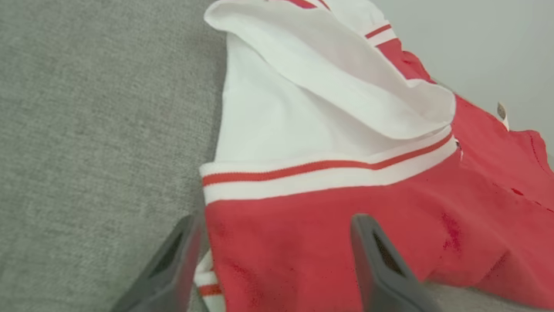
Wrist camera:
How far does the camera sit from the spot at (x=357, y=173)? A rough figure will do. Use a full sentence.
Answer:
The range from the camera to the spot at (x=357, y=173) is 0.16 m.
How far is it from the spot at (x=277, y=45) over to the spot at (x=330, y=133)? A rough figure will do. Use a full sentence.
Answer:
Measured point to point, the spot at (x=277, y=45) and the spot at (x=330, y=133) are 0.05 m apart.
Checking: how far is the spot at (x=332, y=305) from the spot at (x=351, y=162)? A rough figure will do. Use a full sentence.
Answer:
A string stretched from the spot at (x=332, y=305) to the spot at (x=351, y=162) would measure 0.06 m.
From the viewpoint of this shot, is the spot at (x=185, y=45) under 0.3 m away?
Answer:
yes
